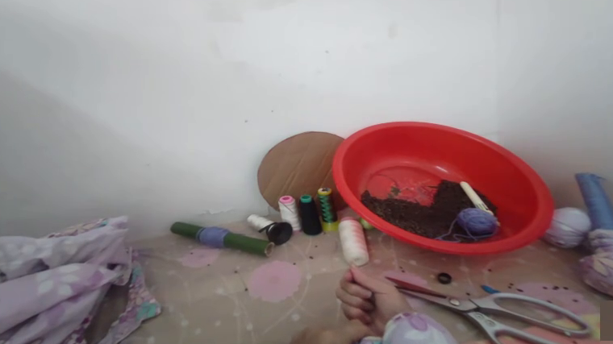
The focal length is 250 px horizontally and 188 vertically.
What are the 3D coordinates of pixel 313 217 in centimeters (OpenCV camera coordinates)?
(1.4, 13.2, 59.5)

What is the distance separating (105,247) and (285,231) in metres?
0.334

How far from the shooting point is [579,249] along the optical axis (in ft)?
1.632

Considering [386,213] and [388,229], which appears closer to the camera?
[388,229]

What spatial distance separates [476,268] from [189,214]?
1.981 ft

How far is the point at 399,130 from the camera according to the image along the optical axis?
0.569 meters

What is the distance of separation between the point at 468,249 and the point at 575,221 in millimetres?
207

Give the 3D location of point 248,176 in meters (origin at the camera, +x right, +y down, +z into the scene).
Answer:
(-0.144, 0.012, 0.630)

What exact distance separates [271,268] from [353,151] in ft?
1.161

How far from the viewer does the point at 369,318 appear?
331 mm

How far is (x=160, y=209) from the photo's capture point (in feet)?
2.013

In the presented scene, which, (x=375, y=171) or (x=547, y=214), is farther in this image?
(x=375, y=171)

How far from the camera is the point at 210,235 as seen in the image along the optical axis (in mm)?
582

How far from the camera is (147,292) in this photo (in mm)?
481

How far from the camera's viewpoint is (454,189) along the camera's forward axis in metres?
0.645

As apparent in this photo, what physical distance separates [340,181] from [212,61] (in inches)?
16.83

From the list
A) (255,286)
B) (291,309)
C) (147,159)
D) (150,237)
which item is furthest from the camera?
(150,237)

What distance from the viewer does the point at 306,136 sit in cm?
60.0

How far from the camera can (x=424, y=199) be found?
627 millimetres

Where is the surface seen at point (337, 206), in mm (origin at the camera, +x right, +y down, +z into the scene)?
(73, 110, 645)

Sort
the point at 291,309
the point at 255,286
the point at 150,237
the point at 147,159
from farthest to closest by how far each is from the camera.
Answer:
the point at 150,237 → the point at 147,159 → the point at 255,286 → the point at 291,309

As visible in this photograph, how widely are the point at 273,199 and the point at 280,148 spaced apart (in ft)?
0.544

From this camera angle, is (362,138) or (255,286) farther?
(362,138)
